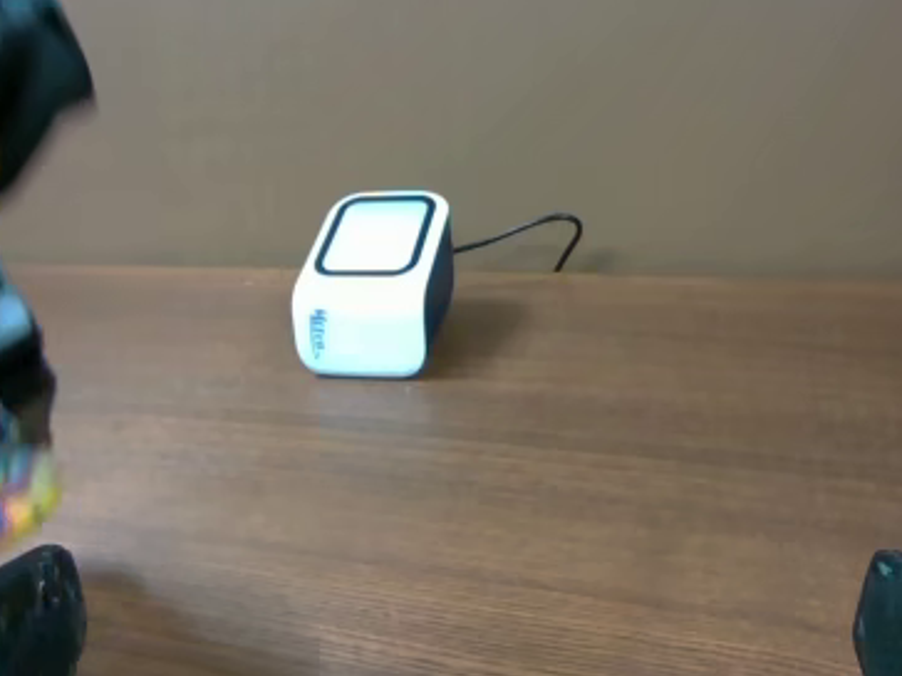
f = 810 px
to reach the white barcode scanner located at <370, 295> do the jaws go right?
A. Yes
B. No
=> B.
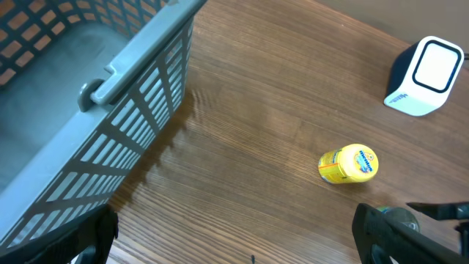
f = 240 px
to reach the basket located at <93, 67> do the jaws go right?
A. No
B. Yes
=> A.
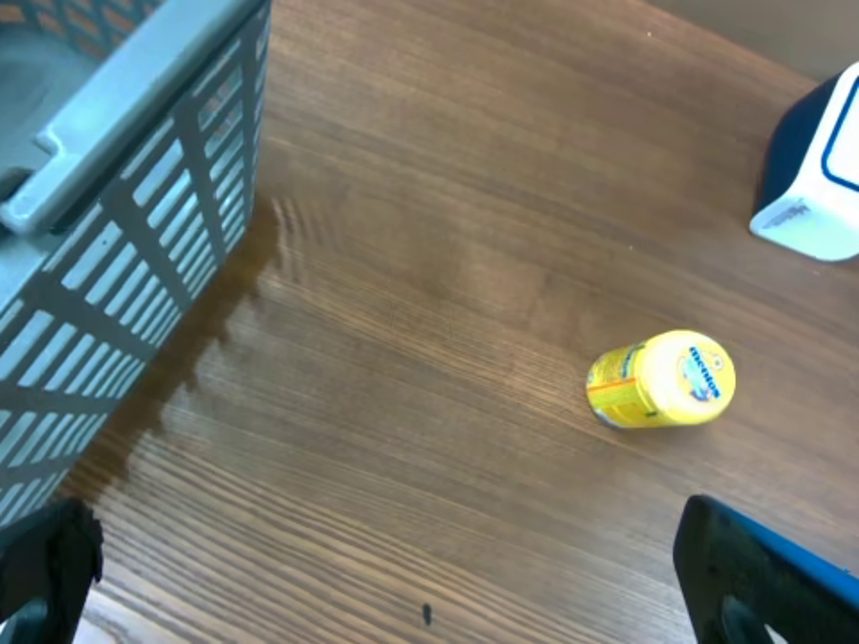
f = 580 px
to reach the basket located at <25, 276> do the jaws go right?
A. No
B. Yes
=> A.
